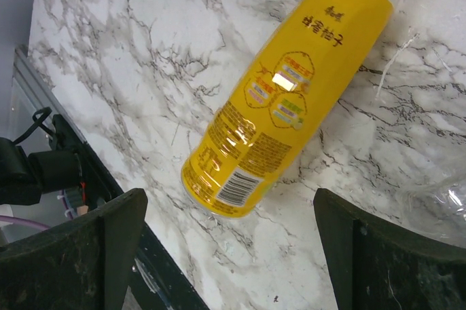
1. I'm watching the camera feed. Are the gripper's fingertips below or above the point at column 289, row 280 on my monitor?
above
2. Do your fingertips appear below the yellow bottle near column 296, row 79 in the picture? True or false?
true
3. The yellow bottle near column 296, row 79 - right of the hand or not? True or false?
true
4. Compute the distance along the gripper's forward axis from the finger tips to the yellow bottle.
about 60 mm
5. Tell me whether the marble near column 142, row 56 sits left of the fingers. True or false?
true
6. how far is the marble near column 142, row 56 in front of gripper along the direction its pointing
about 225 mm
